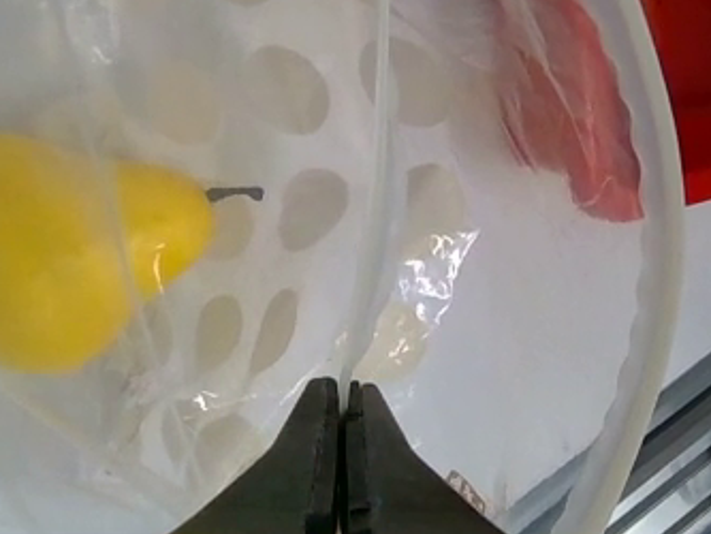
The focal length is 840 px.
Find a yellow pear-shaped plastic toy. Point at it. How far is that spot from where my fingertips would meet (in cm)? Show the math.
Where the fingertips would meet: pixel (349, 404), depth ≈ 14.9 cm
Yellow pear-shaped plastic toy: pixel (26, 236), depth ≈ 28.3 cm
Forward = object depth - fingertip depth = 28.3 - 14.9 = 13.4 cm
Right of the fingertips ≈ -11.2 cm
Down from the fingertips ≈ -4.0 cm
Distance = sqrt(forward^2 + right^2 + down^2) = sqrt(13.4^2 + (-11.2)^2 + (-4.0)^2) = 17.9 cm
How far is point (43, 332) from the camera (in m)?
0.290
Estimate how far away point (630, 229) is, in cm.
41.6
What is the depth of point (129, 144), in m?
0.307
